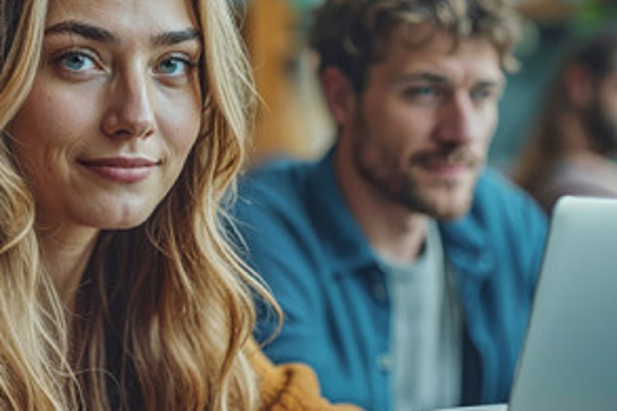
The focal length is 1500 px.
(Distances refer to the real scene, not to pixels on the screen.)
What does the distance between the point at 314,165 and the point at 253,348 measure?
2.01 feet

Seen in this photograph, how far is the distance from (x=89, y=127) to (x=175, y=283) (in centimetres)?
20

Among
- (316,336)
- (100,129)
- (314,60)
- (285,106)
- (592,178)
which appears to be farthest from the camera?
(285,106)

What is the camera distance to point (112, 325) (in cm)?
126

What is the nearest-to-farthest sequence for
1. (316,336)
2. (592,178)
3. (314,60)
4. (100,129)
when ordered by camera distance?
(100,129), (316,336), (314,60), (592,178)

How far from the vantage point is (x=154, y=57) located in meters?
1.13

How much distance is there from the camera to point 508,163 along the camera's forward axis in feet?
12.4

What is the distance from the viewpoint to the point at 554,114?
330cm

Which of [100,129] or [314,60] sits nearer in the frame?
[100,129]

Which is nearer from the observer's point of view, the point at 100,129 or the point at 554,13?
the point at 100,129

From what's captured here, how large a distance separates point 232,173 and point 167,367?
0.17m

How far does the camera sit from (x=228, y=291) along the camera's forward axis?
127cm

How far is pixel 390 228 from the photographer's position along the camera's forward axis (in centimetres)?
191

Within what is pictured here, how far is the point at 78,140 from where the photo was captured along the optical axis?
1.11m

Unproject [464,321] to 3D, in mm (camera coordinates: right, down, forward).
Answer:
(195, 145, 1907)

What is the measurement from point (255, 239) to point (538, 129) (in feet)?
5.56

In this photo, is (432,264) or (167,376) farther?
(432,264)

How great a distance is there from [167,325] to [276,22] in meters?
2.46

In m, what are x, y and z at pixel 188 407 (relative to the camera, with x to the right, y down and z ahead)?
(-0.10, 0.17, 1.23)

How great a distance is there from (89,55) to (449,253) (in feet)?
3.00

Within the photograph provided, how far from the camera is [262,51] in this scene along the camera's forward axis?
361 cm

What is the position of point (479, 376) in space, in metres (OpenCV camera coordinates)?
(0.21, 0.21, 1.88)

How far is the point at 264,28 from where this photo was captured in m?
3.64
